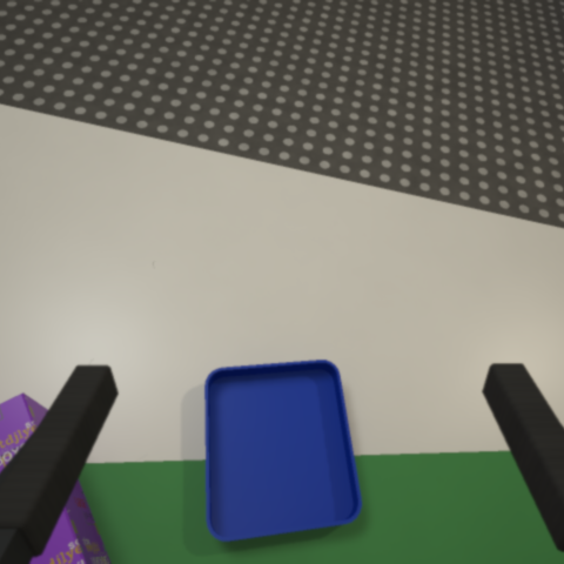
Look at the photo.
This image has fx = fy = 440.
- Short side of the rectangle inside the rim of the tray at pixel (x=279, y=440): 7.2 centimeters
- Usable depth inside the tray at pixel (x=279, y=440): 1.2 centimeters
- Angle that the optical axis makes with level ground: 59 deg
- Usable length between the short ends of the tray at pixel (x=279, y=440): 8.1 centimeters
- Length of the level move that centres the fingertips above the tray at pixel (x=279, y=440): 0.9 centimeters
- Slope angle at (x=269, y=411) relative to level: 0 deg
